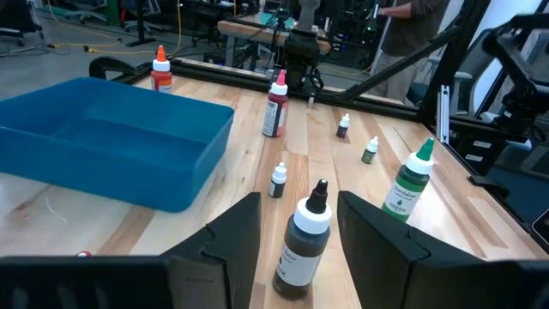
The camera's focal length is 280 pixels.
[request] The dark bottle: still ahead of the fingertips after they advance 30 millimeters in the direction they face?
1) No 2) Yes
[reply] 2
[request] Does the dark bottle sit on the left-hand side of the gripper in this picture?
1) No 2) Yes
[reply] 1
